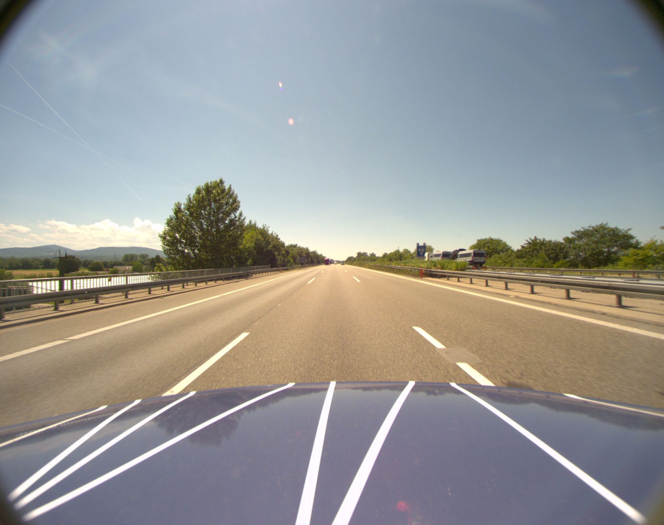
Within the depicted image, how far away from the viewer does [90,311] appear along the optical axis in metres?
8.36

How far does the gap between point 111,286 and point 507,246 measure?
64.3 m

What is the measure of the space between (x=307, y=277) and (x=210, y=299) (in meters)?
13.6

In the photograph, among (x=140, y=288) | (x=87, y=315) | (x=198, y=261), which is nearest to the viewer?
(x=87, y=315)

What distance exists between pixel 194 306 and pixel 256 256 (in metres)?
28.2

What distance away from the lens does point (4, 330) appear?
20.2 feet

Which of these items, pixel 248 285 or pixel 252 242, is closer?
pixel 248 285

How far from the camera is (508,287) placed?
1145cm

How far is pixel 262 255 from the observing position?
130 ft

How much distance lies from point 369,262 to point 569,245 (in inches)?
1387

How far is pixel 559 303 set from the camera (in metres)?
7.34

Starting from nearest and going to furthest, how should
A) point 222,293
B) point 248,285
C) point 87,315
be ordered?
point 87,315 → point 222,293 → point 248,285

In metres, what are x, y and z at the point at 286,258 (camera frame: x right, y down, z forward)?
(-10.99, -1.49, 54.31)

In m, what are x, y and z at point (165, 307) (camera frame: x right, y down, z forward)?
(-6.92, 1.73, 9.59)

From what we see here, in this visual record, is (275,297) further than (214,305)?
Yes

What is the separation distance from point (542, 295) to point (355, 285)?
9317mm

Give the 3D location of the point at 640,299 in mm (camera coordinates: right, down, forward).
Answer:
(7148, 786, 5423)

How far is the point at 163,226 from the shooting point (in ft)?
78.6

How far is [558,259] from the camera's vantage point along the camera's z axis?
34.3m

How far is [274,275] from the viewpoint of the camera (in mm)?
30227

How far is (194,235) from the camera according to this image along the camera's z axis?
23104mm

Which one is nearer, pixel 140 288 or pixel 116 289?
pixel 116 289

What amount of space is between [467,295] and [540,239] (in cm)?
3987
